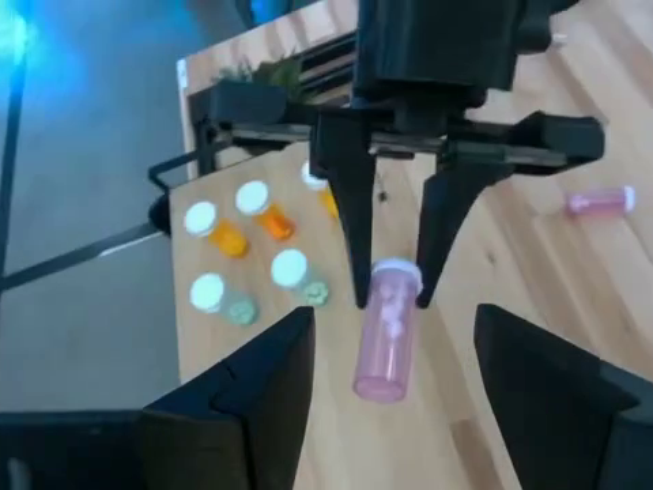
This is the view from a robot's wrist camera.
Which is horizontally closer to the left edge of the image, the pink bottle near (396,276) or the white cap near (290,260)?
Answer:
The white cap.
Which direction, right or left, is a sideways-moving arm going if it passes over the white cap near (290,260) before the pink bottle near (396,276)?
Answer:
Right.
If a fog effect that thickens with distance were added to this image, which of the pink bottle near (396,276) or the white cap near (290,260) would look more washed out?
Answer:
The white cap.
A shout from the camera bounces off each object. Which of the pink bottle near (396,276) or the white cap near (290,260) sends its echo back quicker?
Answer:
The pink bottle.
